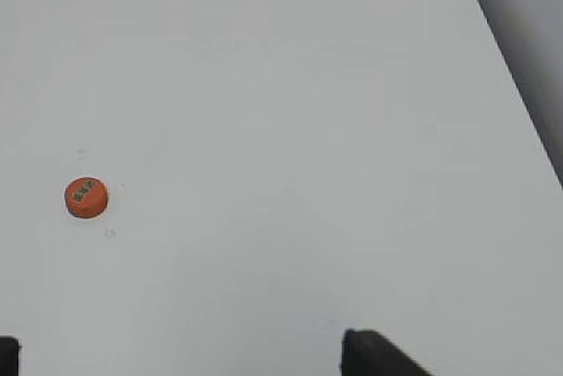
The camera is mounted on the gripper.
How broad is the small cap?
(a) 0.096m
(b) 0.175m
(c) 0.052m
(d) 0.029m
d

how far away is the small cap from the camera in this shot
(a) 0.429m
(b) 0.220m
a

